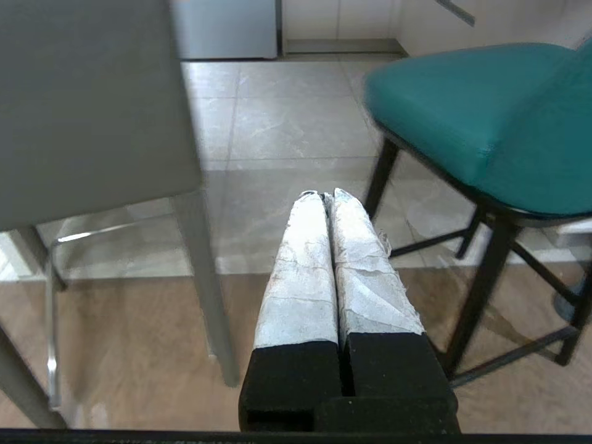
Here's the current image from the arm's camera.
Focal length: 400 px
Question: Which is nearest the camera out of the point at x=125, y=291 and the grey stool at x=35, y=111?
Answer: the grey stool at x=35, y=111

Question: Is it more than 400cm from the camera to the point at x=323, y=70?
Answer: no

